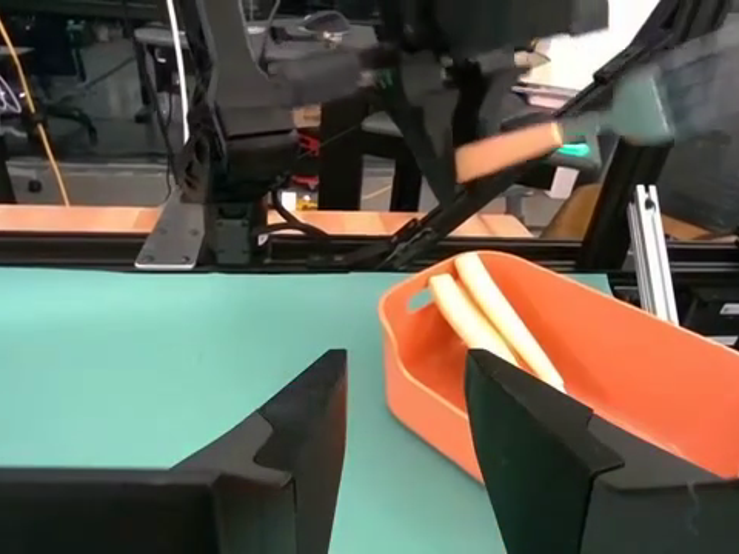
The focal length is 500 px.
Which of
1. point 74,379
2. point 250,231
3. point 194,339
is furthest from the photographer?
point 250,231

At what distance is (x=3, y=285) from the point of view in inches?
15.68

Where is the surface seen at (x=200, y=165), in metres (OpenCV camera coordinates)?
(-0.132, -0.087, 0.387)

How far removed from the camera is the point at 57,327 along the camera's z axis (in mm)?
366

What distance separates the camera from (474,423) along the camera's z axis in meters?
0.098

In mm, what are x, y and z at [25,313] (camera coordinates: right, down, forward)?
(-266, 28, 376)

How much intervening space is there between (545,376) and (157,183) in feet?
9.142

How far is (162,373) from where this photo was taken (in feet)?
1.110

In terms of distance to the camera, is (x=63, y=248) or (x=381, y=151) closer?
(x=63, y=248)

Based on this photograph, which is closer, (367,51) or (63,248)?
(367,51)

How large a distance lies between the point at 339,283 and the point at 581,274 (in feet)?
0.809

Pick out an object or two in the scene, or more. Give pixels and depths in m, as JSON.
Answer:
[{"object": "handle", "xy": [508, 151], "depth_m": 0.268}, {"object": "bin", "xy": [662, 383], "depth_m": 0.320}]

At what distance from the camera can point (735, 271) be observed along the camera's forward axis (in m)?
0.542

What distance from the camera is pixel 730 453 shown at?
28.2 cm

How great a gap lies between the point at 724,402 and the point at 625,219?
232mm

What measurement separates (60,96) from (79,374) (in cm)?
332.1

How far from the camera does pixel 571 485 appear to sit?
0.063 m

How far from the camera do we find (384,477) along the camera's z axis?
287mm
